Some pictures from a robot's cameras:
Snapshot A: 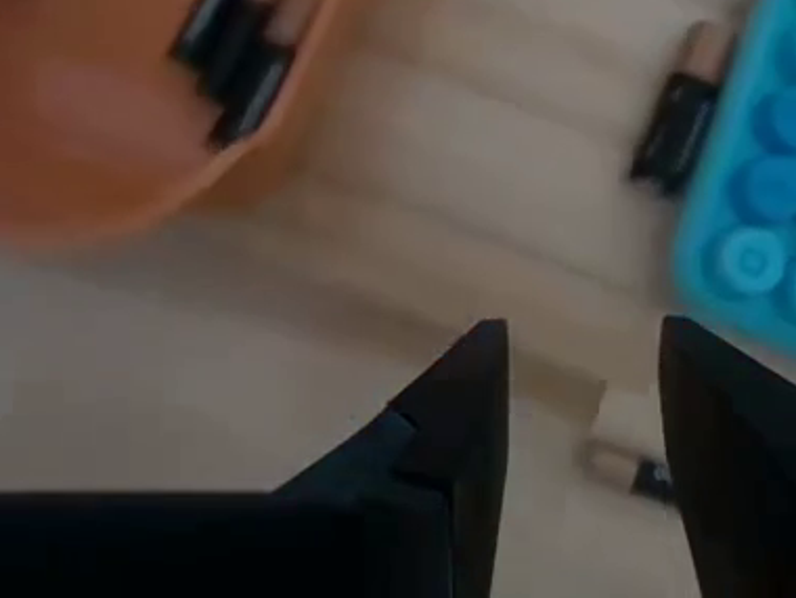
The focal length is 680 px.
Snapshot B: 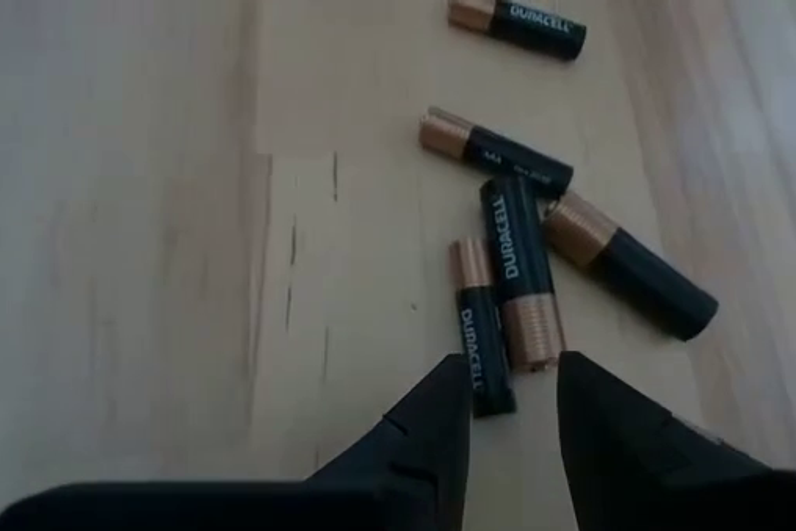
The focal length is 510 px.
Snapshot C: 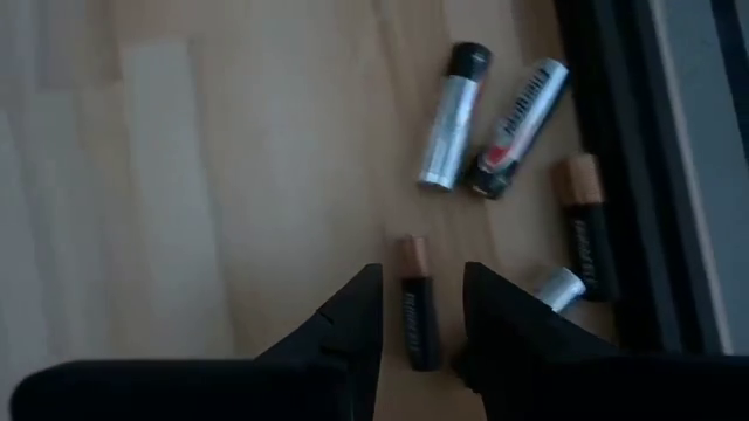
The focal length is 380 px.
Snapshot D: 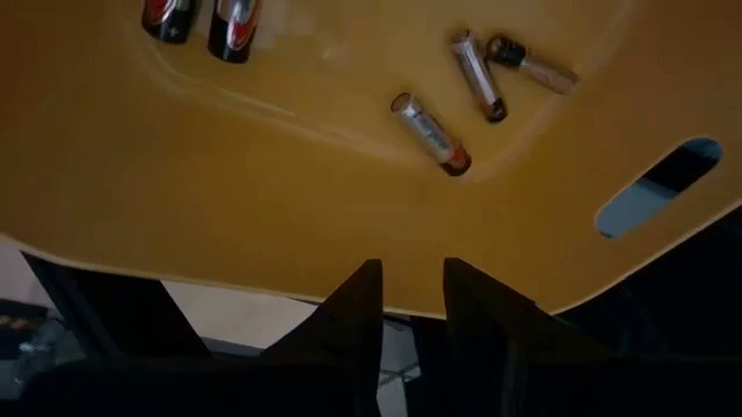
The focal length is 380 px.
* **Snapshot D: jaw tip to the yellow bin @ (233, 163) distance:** 3 inches
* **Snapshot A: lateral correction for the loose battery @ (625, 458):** right
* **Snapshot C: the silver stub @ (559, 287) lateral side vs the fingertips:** right
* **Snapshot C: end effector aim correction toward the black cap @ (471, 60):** 1 inch to the right / 2 inches up
